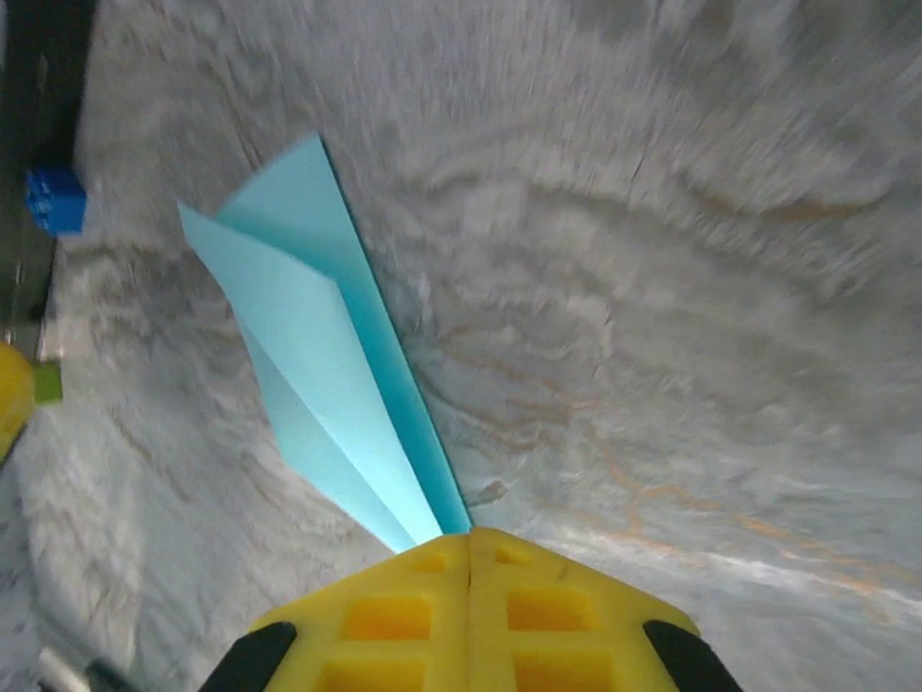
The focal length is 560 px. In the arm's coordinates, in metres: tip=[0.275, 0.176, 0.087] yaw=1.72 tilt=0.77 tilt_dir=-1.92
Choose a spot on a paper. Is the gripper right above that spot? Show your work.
Paper: pixel (337, 353)
Going straight down, the gripper lands at: (644, 456)
Offset right in the picture ≈ -0.099 m
Offset up in the picture ≈ 0.024 m
Picture right, in the arm's axes = (cos(yaw), sin(yaw)) = (cos(1.72), sin(1.72)) = (-0.149, 0.989)
Picture up, in the arm's axes = (-sin(yaw), cos(yaw)) = (-0.989, -0.149)
Move = offset right × picture right + offset up × picture up = -0.099 × (-0.149, 0.989) + 0.024 × (-0.989, -0.149) = (-0.009, -0.101) m
Goal = tip + move = (0.275, 0.176) + (-0.009, -0.101) = (0.266, 0.075) m
Length of the move = √((-0.009)² + (-0.101)²) = 0.101 m
Lined up (within 0.02 m)? 0.101 ≥ 0.02, so no
